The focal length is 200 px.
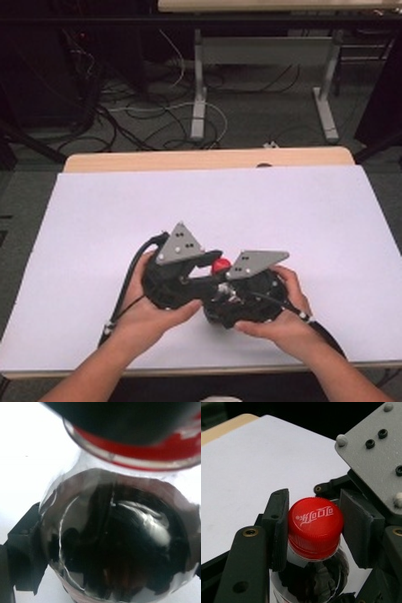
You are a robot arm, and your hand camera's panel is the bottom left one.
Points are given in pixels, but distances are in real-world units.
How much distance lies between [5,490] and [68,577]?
8.62 inches

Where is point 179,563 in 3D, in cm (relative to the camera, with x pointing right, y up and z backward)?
(2.9, -2.3, -7.3)

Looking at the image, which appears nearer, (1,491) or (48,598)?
(48,598)

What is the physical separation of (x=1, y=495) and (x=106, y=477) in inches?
8.80

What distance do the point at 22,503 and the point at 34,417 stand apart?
18.6cm

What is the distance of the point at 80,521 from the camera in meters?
0.072

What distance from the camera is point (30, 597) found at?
0.610ft

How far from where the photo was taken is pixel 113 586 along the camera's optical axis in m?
0.072

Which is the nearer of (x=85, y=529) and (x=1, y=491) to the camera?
(x=85, y=529)

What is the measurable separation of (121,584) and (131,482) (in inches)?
1.48

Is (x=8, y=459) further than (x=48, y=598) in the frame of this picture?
Yes

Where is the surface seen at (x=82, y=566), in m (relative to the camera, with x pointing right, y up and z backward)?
(-0.007, -0.024, -0.073)

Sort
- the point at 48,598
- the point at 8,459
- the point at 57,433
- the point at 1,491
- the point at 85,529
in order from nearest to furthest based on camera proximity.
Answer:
the point at 85,529
the point at 48,598
the point at 1,491
the point at 8,459
the point at 57,433

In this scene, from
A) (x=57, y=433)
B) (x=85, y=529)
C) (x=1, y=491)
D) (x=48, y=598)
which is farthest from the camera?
(x=57, y=433)

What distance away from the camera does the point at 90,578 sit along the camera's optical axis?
2.87 inches

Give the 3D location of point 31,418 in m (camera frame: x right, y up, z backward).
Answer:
(-0.123, 0.151, -0.344)

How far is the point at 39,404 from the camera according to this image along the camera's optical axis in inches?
14.57

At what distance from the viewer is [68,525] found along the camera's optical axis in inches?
2.89

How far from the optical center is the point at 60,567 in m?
0.076

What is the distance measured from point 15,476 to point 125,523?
240 millimetres

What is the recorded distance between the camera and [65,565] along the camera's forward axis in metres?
0.075

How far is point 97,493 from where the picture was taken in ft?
0.237

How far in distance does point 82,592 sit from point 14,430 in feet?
1.076
